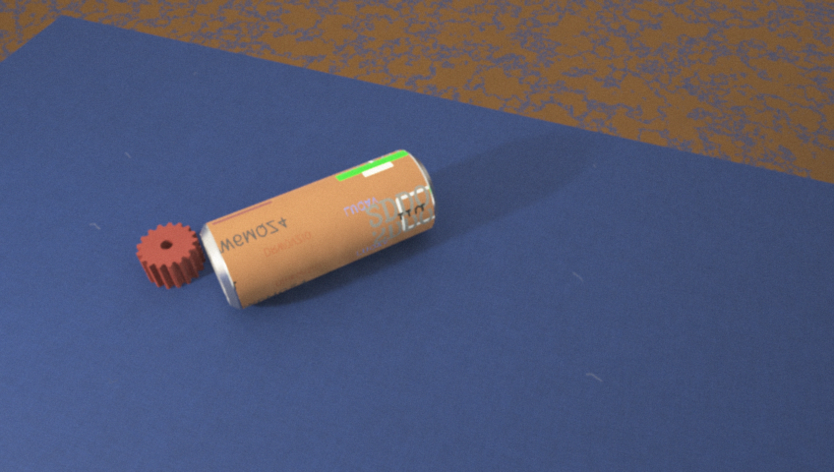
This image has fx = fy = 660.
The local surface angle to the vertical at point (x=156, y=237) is 89 deg.
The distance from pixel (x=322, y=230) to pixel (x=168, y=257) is 0.097 m.
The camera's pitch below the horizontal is 49 deg.
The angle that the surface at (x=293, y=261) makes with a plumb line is 23 deg.
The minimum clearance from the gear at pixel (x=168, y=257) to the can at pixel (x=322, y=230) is 0.007 m.
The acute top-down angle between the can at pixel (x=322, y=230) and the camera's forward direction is 61 deg.
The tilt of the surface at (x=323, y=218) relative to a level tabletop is 32 deg.
